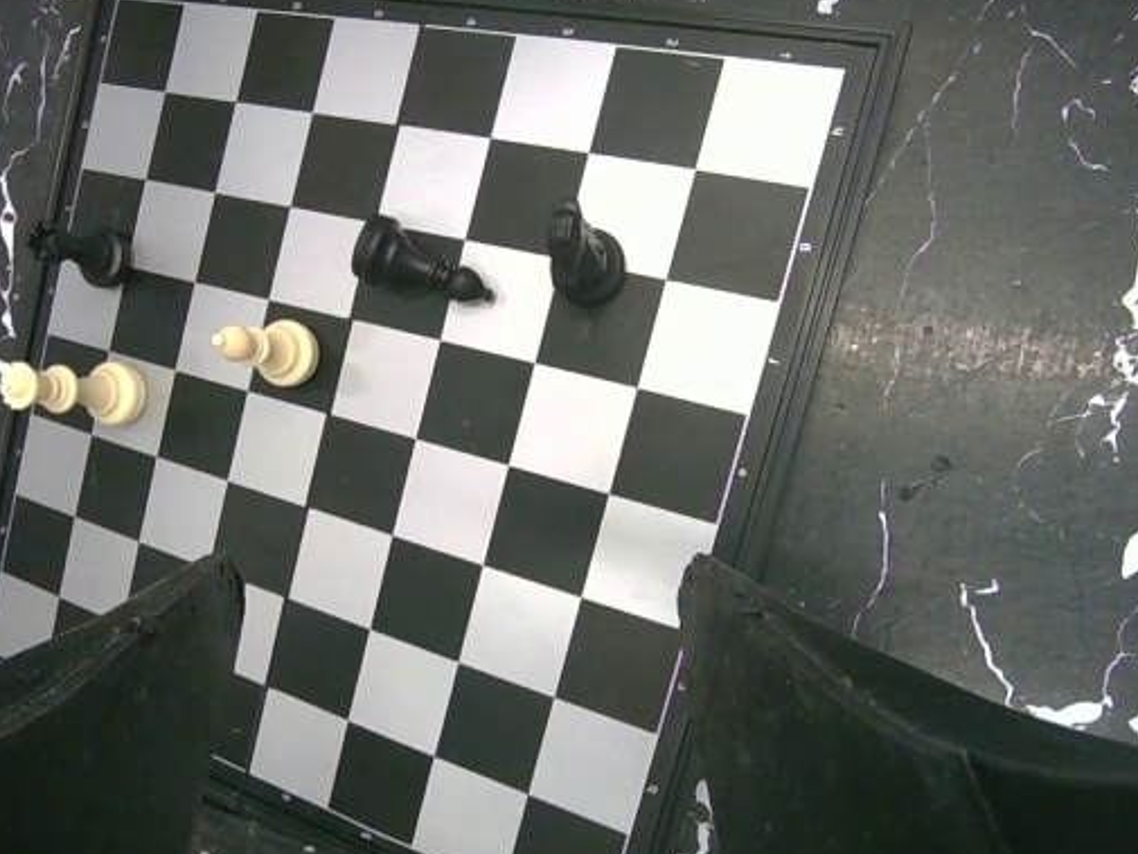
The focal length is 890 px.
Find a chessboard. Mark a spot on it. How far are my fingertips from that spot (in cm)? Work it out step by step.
Where the fingertips would meet: at (454, 579), depth ≈ 14.9 cm
Chessboard: at (465, 519), depth ≈ 30.7 cm
Ahead = object depth − fingertip depth = 30.7 − 14.9 = 15.8 cm
Right of the fingertips ≈ 0.2 cm
Down from the fingertips ≈ 0.0 cm
Total distance = √(ahead² + right² + down²) = √(15.8² + 0.2² + 0.0²) = 15.8 cm
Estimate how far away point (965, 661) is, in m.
0.27
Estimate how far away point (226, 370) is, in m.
0.34
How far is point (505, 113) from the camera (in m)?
0.30
